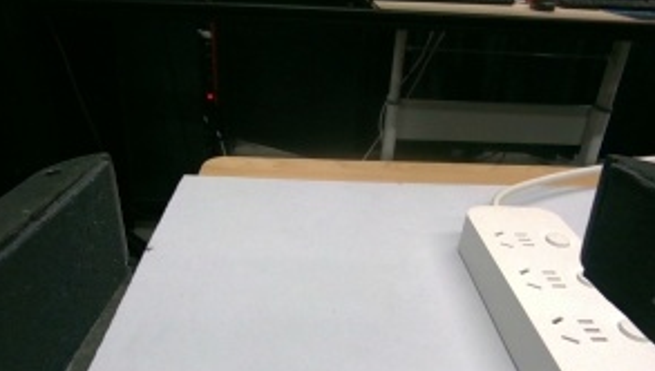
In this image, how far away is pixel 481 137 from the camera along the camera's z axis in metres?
1.928

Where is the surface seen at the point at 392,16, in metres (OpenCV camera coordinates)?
(0.152, -0.398, 1.154)

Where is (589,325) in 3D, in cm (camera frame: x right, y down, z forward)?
(13.2, 7.0, 24.5)

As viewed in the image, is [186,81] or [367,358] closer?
[367,358]

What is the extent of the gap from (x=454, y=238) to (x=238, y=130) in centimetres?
187.6

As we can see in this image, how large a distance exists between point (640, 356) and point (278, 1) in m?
1.853

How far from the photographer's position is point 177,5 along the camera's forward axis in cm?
109.4

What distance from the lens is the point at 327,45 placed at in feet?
6.361

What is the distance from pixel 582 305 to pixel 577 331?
0.026m

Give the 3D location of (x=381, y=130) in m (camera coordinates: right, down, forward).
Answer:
(0.220, -0.225, 2.014)

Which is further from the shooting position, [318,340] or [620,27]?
[620,27]

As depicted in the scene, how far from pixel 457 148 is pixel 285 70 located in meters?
0.858

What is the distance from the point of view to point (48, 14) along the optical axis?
1.124 metres

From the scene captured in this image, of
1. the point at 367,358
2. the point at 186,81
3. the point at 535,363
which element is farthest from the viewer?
the point at 186,81

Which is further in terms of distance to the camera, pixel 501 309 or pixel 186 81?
pixel 186 81

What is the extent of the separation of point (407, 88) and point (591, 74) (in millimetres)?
802

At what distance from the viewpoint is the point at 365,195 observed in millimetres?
436

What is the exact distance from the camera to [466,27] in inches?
46.45

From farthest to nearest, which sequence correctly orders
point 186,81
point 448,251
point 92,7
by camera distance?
point 186,81
point 92,7
point 448,251

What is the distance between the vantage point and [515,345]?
25.8cm

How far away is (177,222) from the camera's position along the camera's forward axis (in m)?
0.374

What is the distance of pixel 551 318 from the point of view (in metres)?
0.249

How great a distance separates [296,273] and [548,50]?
7.073ft
